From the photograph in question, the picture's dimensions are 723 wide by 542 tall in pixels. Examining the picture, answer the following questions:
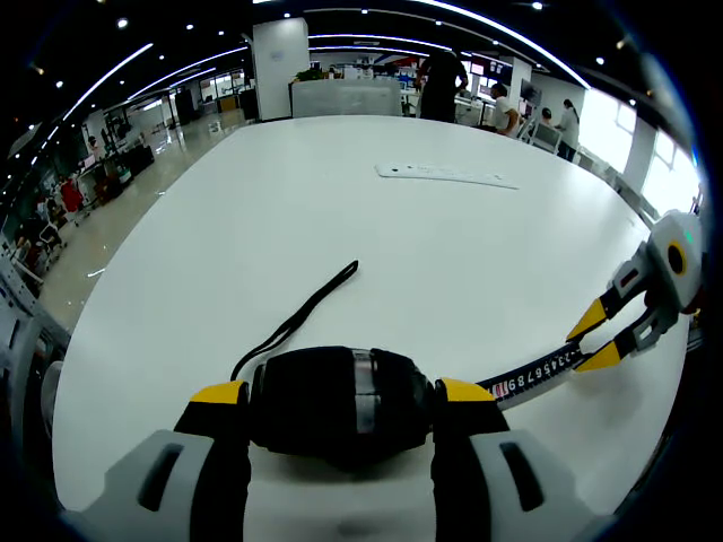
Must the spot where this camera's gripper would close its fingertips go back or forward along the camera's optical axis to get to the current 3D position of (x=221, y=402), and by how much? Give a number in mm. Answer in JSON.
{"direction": "back", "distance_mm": 35}

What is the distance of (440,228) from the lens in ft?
0.899

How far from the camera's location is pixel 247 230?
0.938 ft

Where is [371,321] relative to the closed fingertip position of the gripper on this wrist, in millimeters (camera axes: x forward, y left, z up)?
(78, -15, 25)

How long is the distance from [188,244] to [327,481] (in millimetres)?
322

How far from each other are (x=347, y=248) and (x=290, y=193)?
0.527ft

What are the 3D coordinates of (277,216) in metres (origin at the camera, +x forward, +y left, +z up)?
(0.304, 0.095, 0.086)

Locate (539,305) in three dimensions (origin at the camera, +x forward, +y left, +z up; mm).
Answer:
(191, -199, -26)

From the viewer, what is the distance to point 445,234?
0.266 meters

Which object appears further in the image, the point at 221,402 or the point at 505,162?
the point at 505,162

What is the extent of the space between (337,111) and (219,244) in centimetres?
94.5

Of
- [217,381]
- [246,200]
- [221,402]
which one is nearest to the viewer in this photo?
[221,402]

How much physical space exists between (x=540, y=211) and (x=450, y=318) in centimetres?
32.7

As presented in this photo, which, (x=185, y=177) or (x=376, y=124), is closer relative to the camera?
(x=185, y=177)

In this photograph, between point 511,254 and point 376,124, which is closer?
point 511,254

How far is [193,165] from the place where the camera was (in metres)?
0.542

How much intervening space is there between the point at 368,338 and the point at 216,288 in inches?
6.40

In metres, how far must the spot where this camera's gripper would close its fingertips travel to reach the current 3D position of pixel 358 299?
0.102

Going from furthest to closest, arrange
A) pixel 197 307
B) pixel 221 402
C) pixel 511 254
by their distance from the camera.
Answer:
pixel 511 254 → pixel 197 307 → pixel 221 402

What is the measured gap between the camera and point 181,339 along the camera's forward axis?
182mm

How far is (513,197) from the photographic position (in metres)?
0.343

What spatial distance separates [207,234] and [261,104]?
4.963 metres

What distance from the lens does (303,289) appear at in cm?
21.8

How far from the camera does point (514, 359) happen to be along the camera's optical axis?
0.520 feet

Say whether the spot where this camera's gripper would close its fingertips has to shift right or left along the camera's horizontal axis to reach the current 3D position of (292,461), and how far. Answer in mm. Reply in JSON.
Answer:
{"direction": "left", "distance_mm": 41}

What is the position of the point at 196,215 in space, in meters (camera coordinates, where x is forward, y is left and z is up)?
(0.332, 0.254, 0.109)

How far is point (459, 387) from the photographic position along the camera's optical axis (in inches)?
3.64
